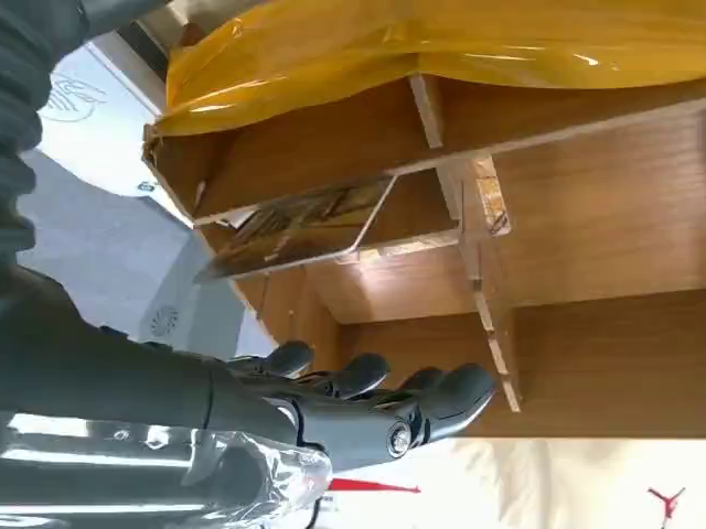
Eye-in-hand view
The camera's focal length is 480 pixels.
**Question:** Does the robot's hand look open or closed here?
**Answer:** Open, fingers extended

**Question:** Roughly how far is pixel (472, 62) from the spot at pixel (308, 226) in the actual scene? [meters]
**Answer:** 0.064 m.

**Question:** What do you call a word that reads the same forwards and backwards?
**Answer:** A palindrome

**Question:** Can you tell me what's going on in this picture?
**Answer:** A dark robotic hand with extended fingers is near a wooden shelf unit with compartments, a tilted shiny panel and a yellow plastic-like sheet.

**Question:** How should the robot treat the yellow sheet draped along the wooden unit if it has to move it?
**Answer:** Gently, without snagging or tearing it

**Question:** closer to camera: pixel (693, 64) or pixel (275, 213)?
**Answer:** Pixel (693, 64).

